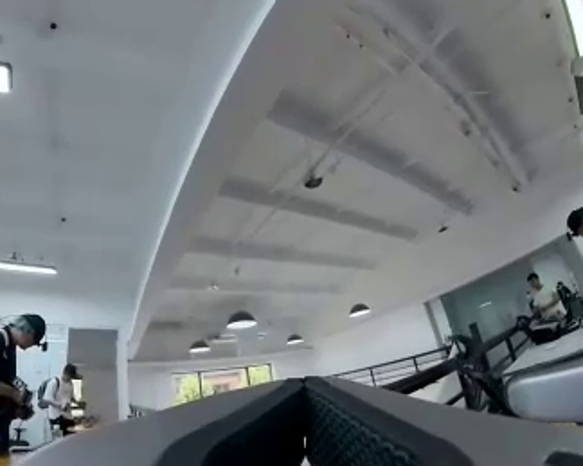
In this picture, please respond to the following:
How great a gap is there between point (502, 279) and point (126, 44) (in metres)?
7.093

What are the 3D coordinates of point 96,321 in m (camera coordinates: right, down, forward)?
(-3.457, 1.507, 4.088)

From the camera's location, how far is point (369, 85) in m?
2.605

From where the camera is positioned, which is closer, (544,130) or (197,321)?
(544,130)

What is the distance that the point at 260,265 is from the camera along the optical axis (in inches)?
218.32

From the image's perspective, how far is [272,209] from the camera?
4129mm

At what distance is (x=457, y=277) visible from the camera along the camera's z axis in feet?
17.307

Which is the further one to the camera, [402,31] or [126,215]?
[126,215]

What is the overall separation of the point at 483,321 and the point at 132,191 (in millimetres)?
7024

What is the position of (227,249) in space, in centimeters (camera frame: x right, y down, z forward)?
(-114.4, 28.4, 479.0)

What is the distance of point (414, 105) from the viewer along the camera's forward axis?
113.37 inches

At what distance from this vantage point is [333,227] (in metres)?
5.025

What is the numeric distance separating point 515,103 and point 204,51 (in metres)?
3.650

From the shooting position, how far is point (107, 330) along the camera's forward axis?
413.4 centimetres

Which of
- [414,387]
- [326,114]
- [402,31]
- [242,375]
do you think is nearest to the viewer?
[414,387]

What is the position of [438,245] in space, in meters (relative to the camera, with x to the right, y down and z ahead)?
(3.359, 0.262, 5.737)

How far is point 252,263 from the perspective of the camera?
5.444 metres

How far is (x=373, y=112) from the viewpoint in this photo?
2921 mm

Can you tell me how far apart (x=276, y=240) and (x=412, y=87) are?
3390mm

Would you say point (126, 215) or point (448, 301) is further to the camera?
point (448, 301)

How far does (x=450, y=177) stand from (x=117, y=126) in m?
4.863

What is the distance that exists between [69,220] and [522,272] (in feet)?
27.139

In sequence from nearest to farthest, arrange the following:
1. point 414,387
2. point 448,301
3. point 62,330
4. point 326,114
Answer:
point 414,387
point 326,114
point 62,330
point 448,301
